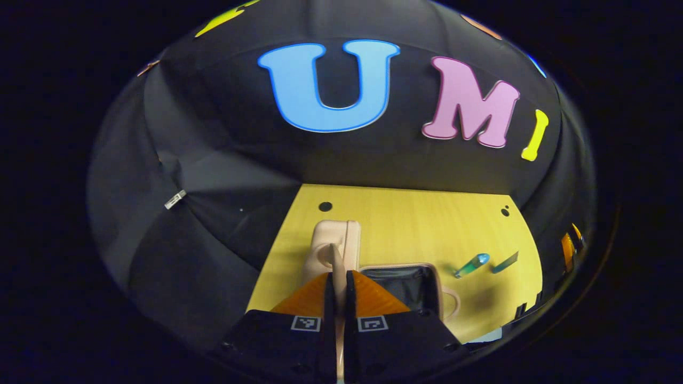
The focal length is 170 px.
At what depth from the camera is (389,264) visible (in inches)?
16.15

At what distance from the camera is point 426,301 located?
330 mm

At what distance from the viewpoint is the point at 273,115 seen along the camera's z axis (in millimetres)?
428

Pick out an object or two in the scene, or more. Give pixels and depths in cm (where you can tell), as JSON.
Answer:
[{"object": "suitcase handle", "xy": [336, 261]}, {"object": "teal bottle", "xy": [471, 264], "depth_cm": 35.0}]

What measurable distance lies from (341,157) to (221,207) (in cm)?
50.0

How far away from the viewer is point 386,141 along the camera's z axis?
1.665 ft

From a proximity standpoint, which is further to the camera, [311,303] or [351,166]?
[351,166]

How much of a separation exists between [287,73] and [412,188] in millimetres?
655

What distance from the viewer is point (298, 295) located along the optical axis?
3.52 inches

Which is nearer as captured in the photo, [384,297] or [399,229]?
[384,297]

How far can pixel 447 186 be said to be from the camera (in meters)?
0.661

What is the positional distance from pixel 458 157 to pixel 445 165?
0.206ft

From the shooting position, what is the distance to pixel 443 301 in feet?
1.145

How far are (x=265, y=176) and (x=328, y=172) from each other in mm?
274

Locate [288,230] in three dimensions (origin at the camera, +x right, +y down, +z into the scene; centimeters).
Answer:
(-20.0, 13.8, 57.4)

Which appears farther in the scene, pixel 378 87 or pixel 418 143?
pixel 418 143

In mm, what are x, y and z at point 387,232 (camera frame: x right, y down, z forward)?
(144, 144, 565)

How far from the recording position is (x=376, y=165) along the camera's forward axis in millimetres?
604
